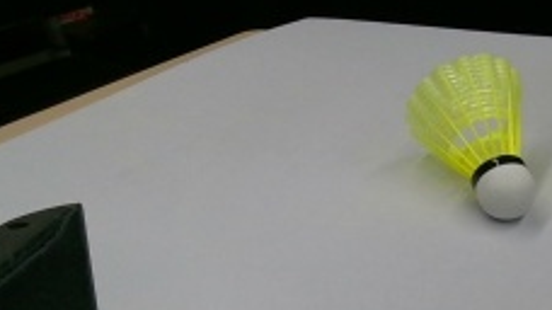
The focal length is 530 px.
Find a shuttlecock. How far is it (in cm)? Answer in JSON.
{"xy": [463, 102], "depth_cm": 26.3}
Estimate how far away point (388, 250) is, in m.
0.242
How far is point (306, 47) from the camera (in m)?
0.527
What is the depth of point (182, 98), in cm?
43.3
